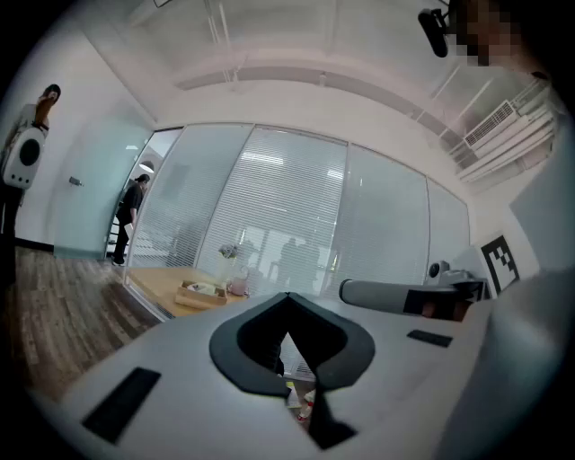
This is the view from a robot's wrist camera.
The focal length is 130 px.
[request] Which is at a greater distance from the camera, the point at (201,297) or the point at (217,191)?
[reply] the point at (217,191)
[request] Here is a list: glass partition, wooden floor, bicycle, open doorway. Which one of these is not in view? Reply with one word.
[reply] Bicycle
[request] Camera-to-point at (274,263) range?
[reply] 102.3 cm
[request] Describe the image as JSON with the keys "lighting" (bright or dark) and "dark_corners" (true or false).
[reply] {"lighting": "bright", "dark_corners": true}
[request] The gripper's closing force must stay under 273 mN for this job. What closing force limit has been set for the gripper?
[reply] The closing force must stay under 273 mN.
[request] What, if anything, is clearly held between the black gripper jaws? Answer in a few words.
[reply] Nothing clearly held
